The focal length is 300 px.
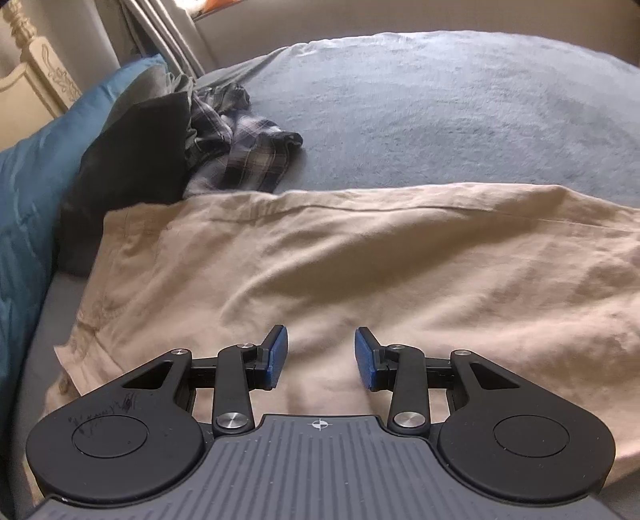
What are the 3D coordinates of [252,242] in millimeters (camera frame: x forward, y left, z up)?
(238, 53, 19)

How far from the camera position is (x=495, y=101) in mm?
271

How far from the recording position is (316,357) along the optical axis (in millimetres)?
178

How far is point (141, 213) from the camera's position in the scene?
0.277 meters

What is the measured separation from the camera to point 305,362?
178 millimetres

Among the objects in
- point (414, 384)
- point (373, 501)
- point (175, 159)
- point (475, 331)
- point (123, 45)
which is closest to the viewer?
point (373, 501)

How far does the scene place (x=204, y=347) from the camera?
0.654 feet

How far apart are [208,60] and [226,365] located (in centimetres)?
140.8

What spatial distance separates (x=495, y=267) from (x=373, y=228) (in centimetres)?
8.7

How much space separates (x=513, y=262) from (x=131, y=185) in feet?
1.244

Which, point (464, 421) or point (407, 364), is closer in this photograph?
point (464, 421)

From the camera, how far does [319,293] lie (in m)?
0.198

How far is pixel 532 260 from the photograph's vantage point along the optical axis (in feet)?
0.548

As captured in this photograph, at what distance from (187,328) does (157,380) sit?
137 mm

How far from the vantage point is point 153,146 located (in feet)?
0.937

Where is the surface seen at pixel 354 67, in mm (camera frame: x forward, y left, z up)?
(388, -55, 306)

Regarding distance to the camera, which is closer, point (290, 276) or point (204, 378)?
point (204, 378)

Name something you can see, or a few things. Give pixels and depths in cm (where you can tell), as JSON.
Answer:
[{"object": "teal pillow", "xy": [28, 192]}, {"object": "grey-blue bed", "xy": [440, 112], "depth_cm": 27.8}, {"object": "plaid shirt", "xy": [248, 156], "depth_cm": 28.9}]
